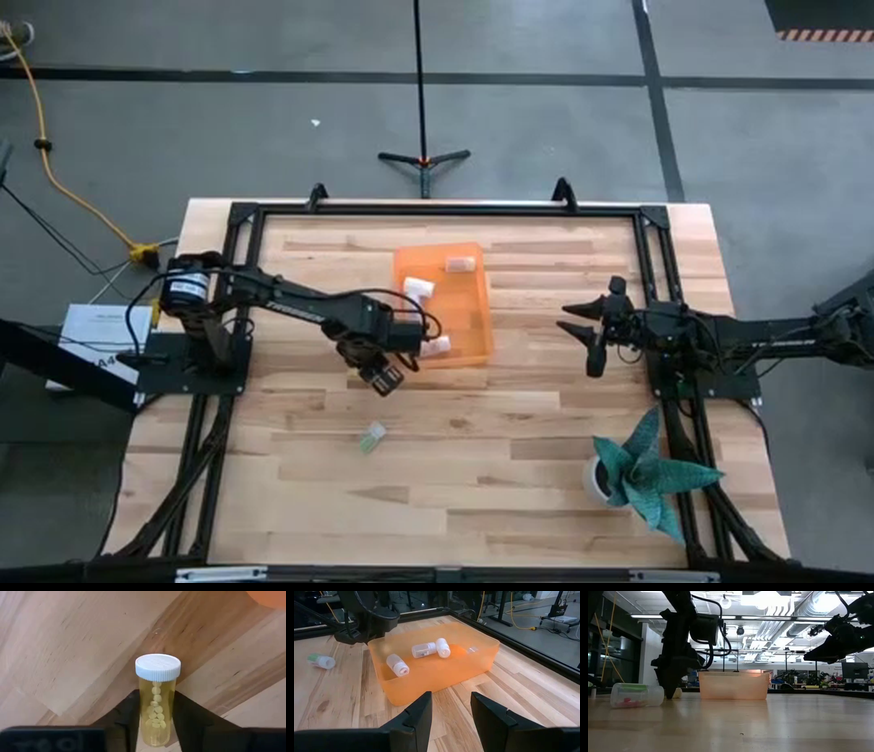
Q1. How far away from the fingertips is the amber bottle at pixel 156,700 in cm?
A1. 1.8 centimeters

